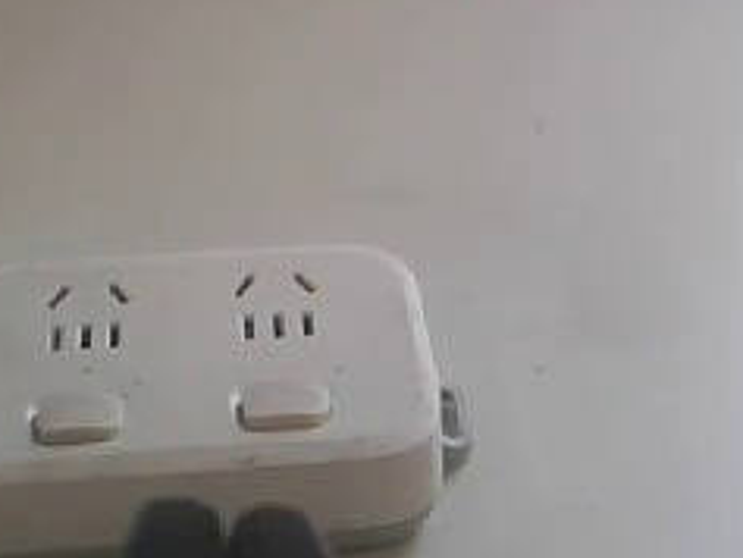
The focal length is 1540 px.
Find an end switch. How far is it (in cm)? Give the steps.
Position in the image: (286, 405)
Opposite edges: (236, 405), (330, 405)
Apparent size = 330 - 236 = 94 px
True size ≈ 1.8 cm
Distance from the camera = focal length × true size / apparent size = 1540 × 1.8 / 94 = 29.5 cm
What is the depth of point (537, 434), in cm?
31.5
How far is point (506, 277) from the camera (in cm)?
35.5
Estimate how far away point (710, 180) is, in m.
0.379
